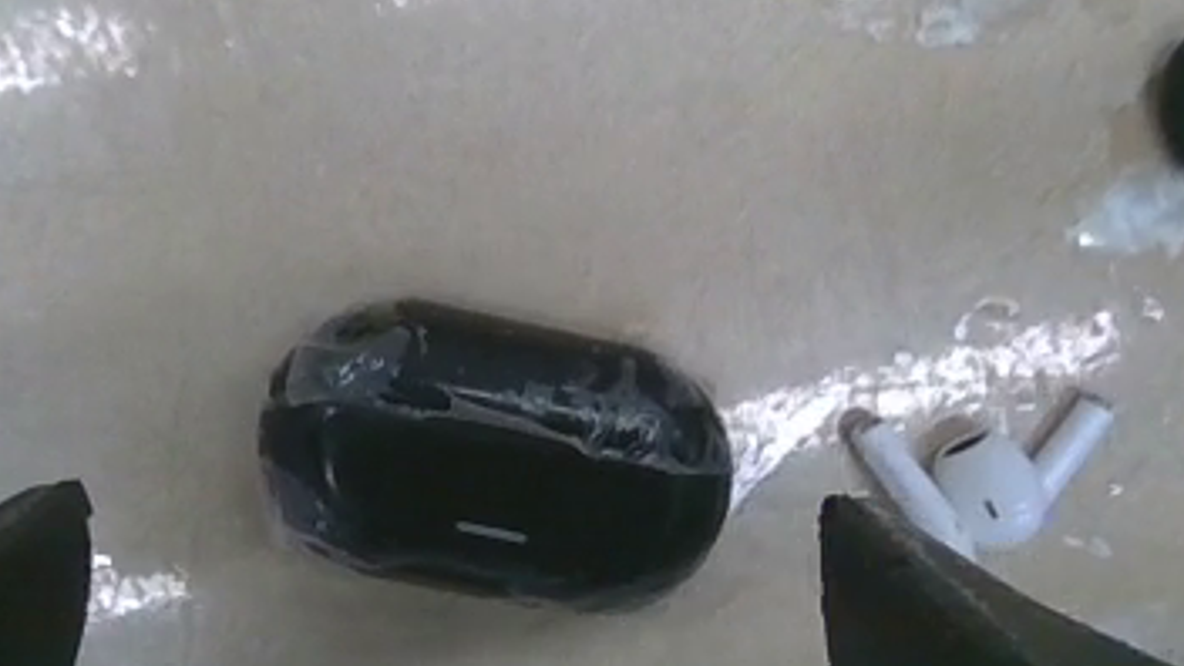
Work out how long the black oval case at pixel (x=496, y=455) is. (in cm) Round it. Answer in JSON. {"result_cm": 7}
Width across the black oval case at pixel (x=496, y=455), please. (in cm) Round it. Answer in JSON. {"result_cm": 4}
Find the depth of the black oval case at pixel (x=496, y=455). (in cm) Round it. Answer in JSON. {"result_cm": 18}
